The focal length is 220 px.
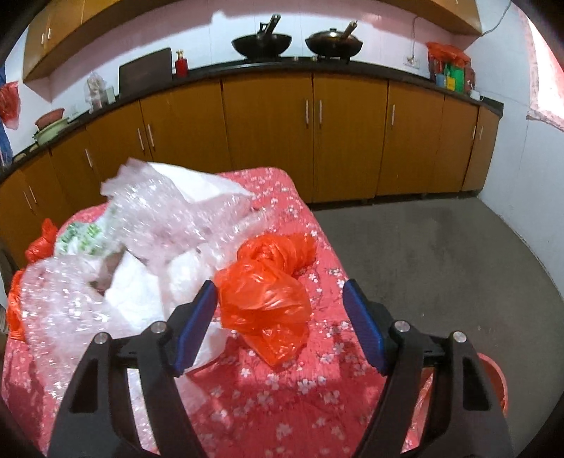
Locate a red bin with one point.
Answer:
[496,383]

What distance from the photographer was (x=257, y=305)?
11.4 cm

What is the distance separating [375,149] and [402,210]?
1.393 feet

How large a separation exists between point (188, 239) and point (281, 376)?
0.428 feet

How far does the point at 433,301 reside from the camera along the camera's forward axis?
2.192 feet

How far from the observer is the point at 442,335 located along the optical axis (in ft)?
1.79

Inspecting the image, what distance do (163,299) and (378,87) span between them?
43.27 inches

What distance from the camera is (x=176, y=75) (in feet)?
3.31

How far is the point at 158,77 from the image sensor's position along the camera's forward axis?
97.4 cm

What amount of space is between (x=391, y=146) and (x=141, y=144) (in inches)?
48.65

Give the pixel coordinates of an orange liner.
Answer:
(427, 405)

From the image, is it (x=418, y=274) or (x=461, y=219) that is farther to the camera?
(x=461, y=219)

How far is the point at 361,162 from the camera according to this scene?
39.85 inches

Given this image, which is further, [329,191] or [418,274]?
[329,191]

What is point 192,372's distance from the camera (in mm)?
134

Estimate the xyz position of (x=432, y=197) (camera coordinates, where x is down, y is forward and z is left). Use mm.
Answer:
(-239, 1266, -1095)

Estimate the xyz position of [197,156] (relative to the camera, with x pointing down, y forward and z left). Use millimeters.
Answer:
(-335, 892, 379)

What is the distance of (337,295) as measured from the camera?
19.0cm

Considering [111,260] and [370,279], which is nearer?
[111,260]
